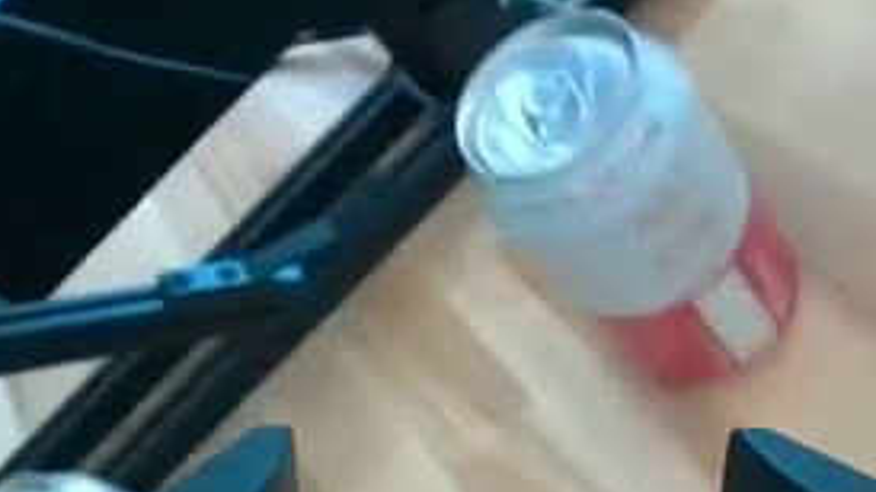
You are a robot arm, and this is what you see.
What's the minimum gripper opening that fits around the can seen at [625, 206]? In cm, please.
about 6 centimeters
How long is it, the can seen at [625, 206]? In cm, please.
about 13 centimeters
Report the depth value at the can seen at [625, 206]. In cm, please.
about 27 centimeters
